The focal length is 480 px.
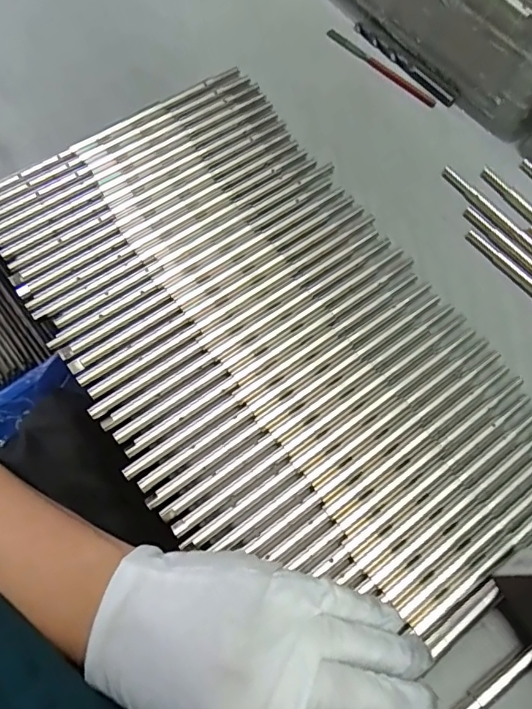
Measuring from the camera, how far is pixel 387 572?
251 millimetres

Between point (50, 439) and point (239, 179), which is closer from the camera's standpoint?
point (239, 179)

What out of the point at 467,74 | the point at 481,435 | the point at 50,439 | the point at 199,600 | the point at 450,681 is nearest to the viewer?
the point at 199,600

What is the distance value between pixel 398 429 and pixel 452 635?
104mm

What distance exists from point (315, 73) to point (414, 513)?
334 millimetres

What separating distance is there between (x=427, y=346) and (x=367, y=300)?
0.047m

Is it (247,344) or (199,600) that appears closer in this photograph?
(199,600)

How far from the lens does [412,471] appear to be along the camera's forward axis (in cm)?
27.0

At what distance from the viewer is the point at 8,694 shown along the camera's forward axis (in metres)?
0.172

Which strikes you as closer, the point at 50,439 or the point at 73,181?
the point at 73,181

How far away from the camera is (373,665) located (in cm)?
21.6

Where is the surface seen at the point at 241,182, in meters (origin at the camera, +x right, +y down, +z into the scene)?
(-0.017, -0.118, 0.331)

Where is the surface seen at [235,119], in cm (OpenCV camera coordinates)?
(-2.2, -17.0, 34.8)

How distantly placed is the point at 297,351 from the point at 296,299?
0.035 metres

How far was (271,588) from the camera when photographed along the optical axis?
20.9cm

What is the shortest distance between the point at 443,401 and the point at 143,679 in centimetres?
20.6

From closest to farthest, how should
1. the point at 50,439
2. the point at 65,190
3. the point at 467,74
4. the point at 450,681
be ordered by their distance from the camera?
the point at 450,681, the point at 65,190, the point at 467,74, the point at 50,439

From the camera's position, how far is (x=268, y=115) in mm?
352

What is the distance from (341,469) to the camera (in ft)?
0.880

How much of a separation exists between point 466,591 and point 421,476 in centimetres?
6.0

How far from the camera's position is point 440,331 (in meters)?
0.304

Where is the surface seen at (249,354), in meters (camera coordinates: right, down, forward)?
(-0.010, 0.000, 0.288)

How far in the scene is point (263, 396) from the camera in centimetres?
28.0
